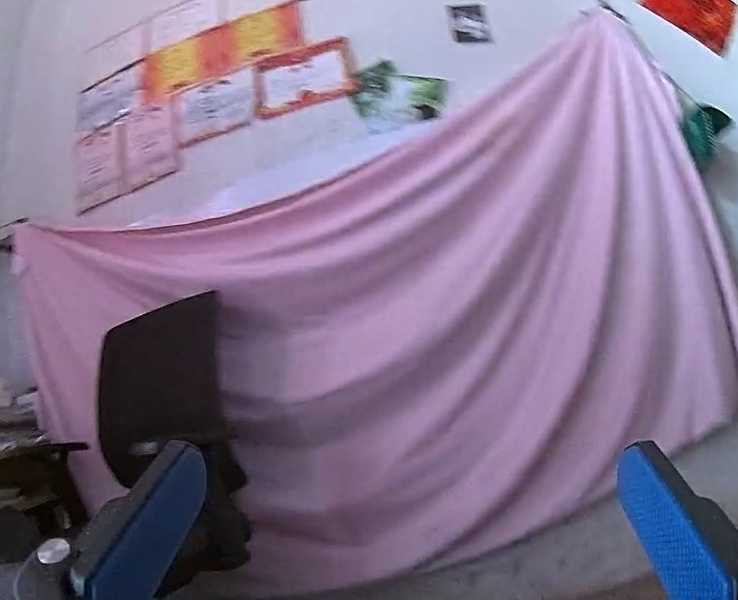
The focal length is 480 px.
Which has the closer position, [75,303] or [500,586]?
[500,586]

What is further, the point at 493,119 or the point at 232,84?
the point at 232,84

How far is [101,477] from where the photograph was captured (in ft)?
3.44

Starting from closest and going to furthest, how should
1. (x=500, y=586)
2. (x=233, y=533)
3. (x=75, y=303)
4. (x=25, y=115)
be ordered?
(x=233, y=533) → (x=500, y=586) → (x=75, y=303) → (x=25, y=115)

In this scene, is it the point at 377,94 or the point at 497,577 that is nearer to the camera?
the point at 497,577

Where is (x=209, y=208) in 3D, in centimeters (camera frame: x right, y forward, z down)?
(-42.2, 120.3, -24.0)

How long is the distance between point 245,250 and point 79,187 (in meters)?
0.70

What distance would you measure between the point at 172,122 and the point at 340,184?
598 millimetres

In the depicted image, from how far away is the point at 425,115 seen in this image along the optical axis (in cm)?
114.8

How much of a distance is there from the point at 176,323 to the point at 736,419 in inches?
55.88

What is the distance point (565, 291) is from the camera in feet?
3.31

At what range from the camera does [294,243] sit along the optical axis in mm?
1094

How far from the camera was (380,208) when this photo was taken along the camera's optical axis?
1071 millimetres

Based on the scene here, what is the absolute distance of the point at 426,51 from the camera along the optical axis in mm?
1165

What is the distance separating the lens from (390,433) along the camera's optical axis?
103.4cm

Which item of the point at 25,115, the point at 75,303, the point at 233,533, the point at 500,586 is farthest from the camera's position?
the point at 25,115

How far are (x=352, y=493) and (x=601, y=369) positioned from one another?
623mm

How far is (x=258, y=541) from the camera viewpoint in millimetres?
1036

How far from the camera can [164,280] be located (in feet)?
3.70

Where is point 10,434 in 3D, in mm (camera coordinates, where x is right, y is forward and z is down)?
(-949, 961, 340)

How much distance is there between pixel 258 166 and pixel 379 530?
949 millimetres

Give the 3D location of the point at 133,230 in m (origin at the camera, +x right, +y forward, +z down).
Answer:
(-0.627, 1.160, -0.185)

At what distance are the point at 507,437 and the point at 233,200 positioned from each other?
0.88 meters
